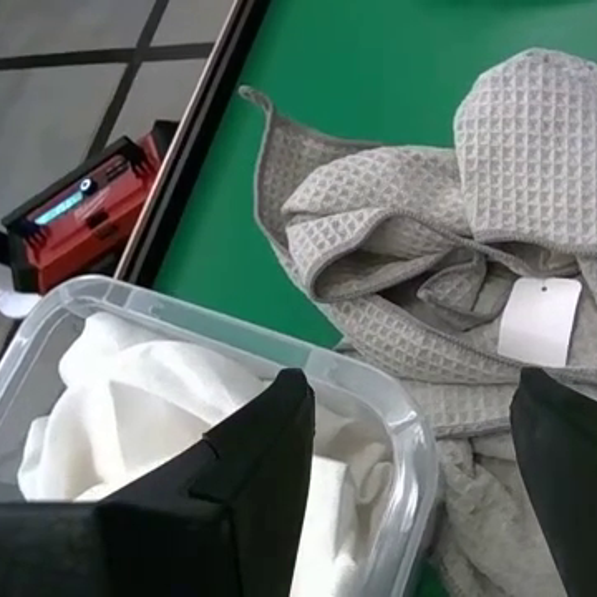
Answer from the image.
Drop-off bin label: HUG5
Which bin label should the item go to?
It should go to the bin labelled HUG5.
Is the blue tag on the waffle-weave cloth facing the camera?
The tag on that cloth is white, not blue, and its flat face is visible to the camera.
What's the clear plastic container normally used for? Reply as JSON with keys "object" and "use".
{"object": "clear plastic container", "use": "storing and carrying items"}
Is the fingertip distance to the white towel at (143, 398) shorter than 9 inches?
yes
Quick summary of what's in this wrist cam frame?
A clear plastic container with white cloth in it sits next to crumpled grey waffle-weave cloth on a green surface, with gripper fingers in the foreground and a red and black device off to the left.
